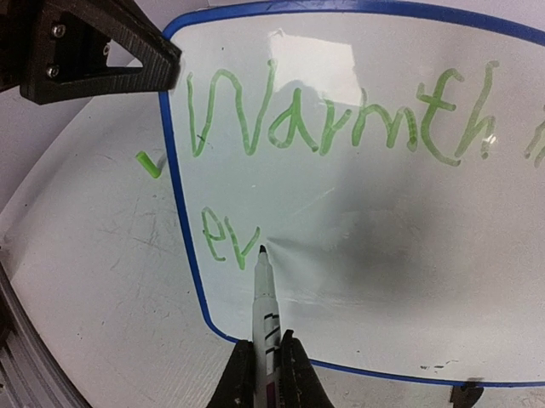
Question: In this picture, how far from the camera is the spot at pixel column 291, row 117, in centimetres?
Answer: 11.3 cm

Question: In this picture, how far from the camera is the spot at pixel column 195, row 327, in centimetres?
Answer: 23.9 cm

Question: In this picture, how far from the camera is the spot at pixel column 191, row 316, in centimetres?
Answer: 24.5 cm

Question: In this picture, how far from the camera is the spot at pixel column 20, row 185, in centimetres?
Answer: 42.5 cm

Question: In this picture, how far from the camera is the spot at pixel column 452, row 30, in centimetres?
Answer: 7.6 cm

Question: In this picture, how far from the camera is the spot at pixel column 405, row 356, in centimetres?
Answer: 15.5 cm

